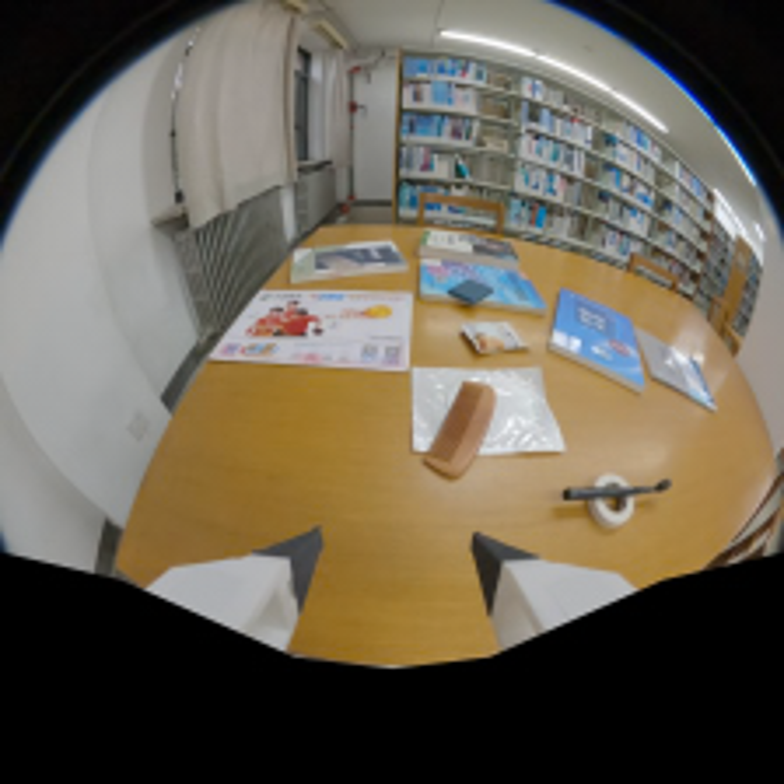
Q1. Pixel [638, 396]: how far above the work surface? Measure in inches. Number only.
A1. 0.0

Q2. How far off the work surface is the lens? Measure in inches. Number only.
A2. 11.1

